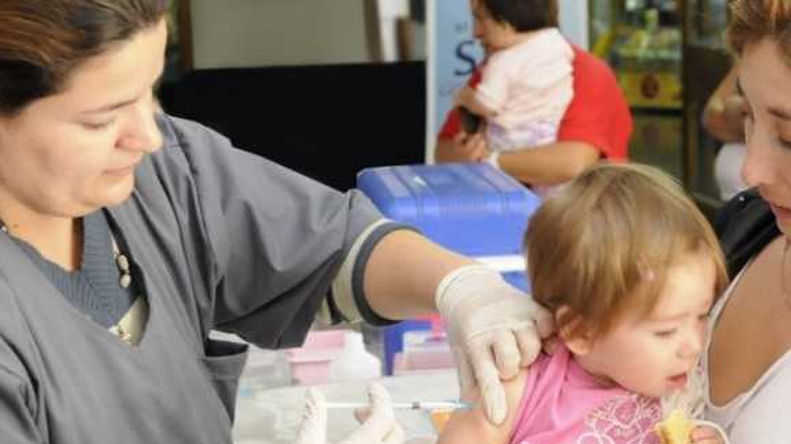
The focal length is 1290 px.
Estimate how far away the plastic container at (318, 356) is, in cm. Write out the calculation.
Edges: (285, 352), (343, 351)
Physical span ~ 11.3 cm
Span in pixels = sqrt((343 - 285)**2 + (352 - 351)**2) = 58 px
Distance from the camera = focal length * physical span / span in pixels = 1290 * 11.3 / 58 = 251.3 cm
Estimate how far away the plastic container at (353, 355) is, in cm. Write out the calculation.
Edges: (331, 364), (381, 364)
Physical span ~ 10.0 cm
Span in pixels = 381 - 331 = 50 px
Distance from the camera = focal length * physical span / span in pixels = 1290 * 10.0 / 50 = 258.0 cm
